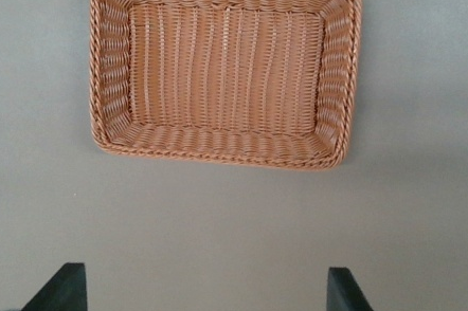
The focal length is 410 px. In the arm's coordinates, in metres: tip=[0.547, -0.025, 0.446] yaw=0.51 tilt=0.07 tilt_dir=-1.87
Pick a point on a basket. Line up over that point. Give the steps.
Basket: pixel (228, 67)
Where the gripper would land: (241, 137)
Error right in the image ≈ -0.016 m
Error up in the image ≈ 0.100 m
Image right, in the arm's axes = (cos(yaw), sin(yaw)) = (cos(0.51), sin(0.51)) = (0.873, 0.488)
Image up, in the arm's axes = (-sin(yaw), cos(yaw)) = (-0.488, 0.873)
Move = error right × image right + error up × image up = -0.016 × (0.873, 0.488) + 0.100 × (-0.488, 0.873) = (-0.063, 0.079) m
Target = tip + move = (0.547, -0.025) + (-0.063, 0.079) = (0.484, 0.054) m
Length of the move = √((-0.063)² + 0.079²) = 0.101 m
Lined up before moving (within 0.02 m)? 0.101 ≥ 0.02, so no
